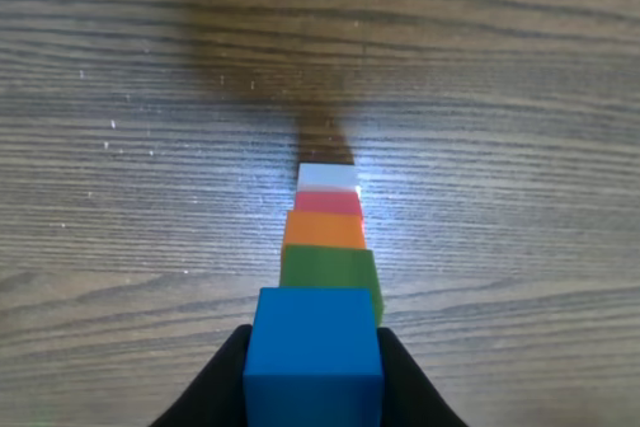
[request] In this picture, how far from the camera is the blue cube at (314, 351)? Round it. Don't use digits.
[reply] Eight centimetres
